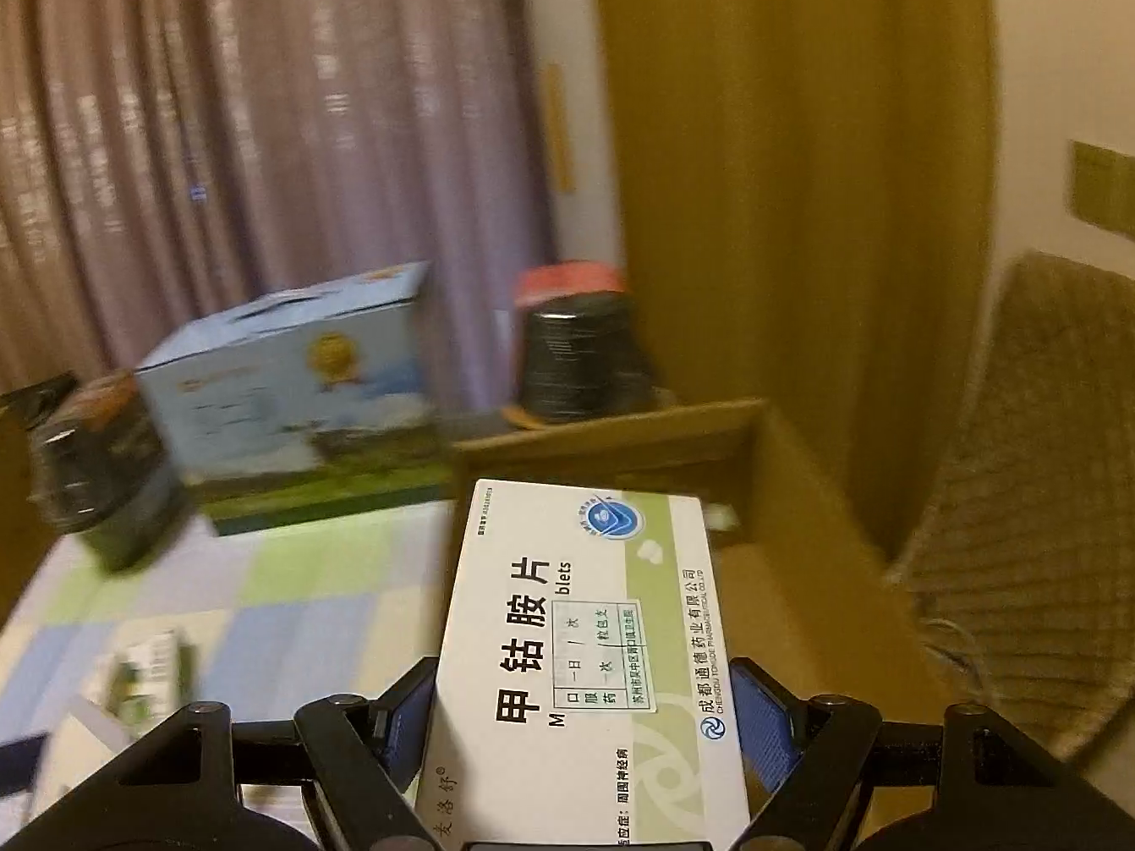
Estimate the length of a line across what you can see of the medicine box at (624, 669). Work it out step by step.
Physical size ~ 6.3 cm
Opposite edges: (440, 666), (727, 671)
Apparent size = sqrt((727 - 440)**2 + (671 - 666)**2) = 287 px
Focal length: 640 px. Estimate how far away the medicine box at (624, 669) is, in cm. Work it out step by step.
Distance = focal length * physical size / apparent size = 640 * 6.3 / 287 = 14.0 cm
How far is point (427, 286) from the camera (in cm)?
54.8
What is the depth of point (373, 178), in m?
1.24
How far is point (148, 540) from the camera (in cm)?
58.0
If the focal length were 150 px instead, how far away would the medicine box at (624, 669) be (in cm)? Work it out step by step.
Distance = focal length * physical size / apparent size = 150 * 6.3 / 287 = 3.3 cm
